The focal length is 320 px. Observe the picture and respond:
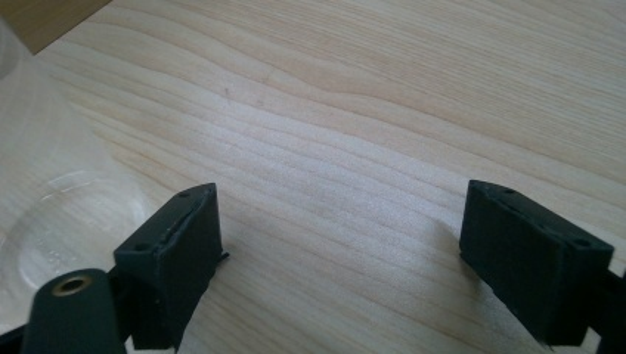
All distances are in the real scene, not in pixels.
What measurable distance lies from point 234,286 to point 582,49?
0.18 meters

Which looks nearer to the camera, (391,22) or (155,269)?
(155,269)

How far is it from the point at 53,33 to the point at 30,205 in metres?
0.09

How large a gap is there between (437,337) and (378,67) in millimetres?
109

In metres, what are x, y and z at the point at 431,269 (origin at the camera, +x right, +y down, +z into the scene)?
(0.037, 0.029, 0.100)

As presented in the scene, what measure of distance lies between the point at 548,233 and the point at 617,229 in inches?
2.80

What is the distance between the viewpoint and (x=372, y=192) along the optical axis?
4.47 inches

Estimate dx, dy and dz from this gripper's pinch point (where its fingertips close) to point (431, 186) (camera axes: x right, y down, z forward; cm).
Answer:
(3.4, -0.3, 0.2)

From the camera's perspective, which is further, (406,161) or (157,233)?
(406,161)

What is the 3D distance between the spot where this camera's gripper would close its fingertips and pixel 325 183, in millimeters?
7

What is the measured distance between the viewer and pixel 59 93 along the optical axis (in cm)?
13.8

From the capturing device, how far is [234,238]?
106mm

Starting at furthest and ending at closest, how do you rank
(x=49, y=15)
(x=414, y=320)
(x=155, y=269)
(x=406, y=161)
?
(x=49, y=15), (x=406, y=161), (x=414, y=320), (x=155, y=269)

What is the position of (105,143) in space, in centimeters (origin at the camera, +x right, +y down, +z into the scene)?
(-8.1, -1.3, 12.5)

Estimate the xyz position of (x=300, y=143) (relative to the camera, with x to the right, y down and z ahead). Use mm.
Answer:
(-5, -13, 124)

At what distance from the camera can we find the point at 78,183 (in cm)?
11.6

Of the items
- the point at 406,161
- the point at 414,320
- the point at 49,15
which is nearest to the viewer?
the point at 414,320

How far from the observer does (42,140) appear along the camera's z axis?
126 millimetres

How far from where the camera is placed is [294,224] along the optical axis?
0.11 meters

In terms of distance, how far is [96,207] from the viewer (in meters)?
0.11

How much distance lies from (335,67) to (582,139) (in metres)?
0.10

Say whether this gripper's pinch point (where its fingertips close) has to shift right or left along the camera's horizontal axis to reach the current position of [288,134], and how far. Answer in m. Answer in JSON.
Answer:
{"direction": "left", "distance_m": 0.018}

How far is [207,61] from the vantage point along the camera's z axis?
5.79 inches

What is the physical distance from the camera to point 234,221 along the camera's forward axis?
0.11 m

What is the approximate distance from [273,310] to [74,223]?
0.247 ft

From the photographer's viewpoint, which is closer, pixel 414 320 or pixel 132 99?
pixel 414 320

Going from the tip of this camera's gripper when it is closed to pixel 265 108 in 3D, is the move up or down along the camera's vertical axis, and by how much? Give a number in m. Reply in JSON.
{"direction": "up", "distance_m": 0.035}
